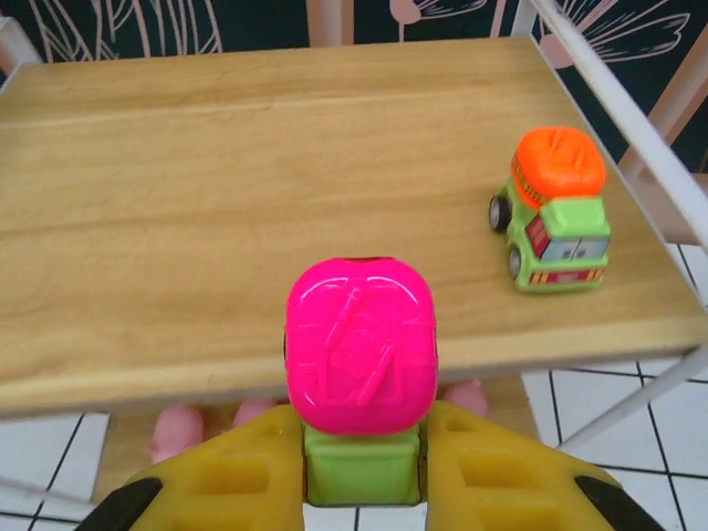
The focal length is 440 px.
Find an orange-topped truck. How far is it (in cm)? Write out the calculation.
Location: (549, 209)
Opposite edges: (542, 127), (554, 291)
Apparent size = sqrt((554 - 542)^2 + (291 - 127)^2) = 164 px
True size: about 5.6 cm
Distance from the camera = focal length * true size / apparent size = 440 * 5.6 / 164 = 15.0 cm
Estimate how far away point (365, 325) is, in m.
0.069
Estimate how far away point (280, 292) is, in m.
0.154
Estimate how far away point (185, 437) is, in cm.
26.9
